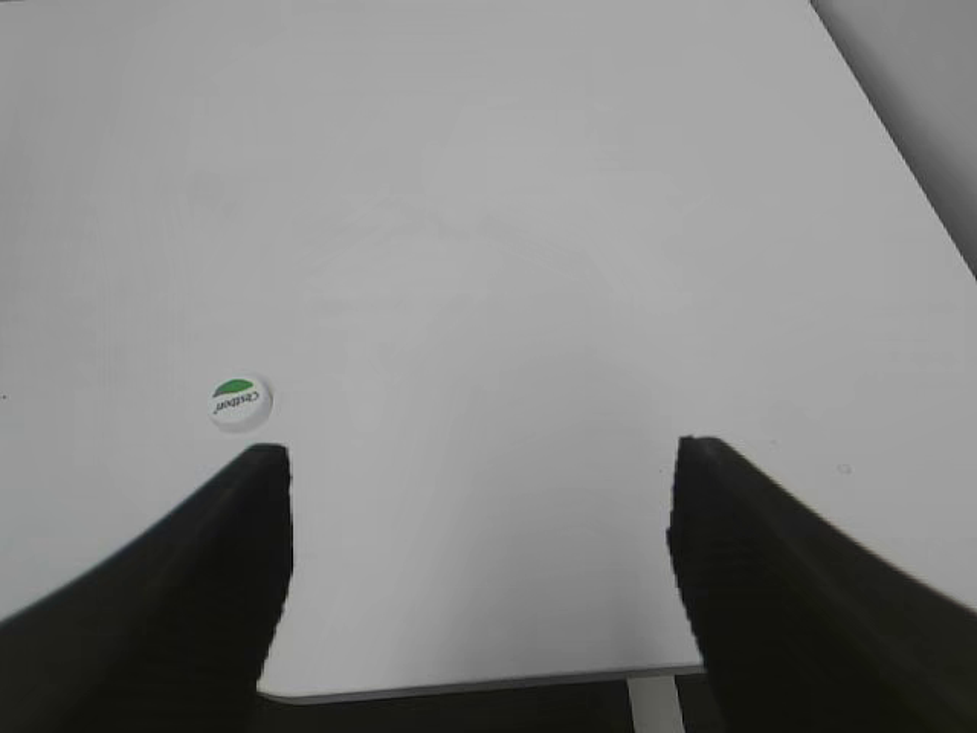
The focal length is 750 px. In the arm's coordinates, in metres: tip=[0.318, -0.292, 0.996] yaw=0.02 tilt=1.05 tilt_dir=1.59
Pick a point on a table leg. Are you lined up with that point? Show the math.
Table leg: pixel (657, 707)
Spot straight below the gripper: (467, 729)
Error right in the image ≈ 0.084 m
Error up in the image ≈ 0.011 m
Image right, in the arm's axes = (cos(yaw), sin(yaw)) = (cos(0.02), sin(0.02)) = (1.000, 0.020)
Image up, in the arm's axes = (-sin(yaw), cos(yaw)) = (-0.020, 1.000)
Move = error right × image right + error up × image up = 0.084 × (1.000, 0.020) + 0.011 × (-0.020, 1.000) = (0.084, 0.013) m
Target = tip + move = (0.318, -0.292) + (0.084, 0.013) = (0.402, -0.279) m
Length of the move = √(0.084² + 0.013²) = 0.085 m
Lined up (within 0.02 m)? 0.085 ≥ 0.02, so no
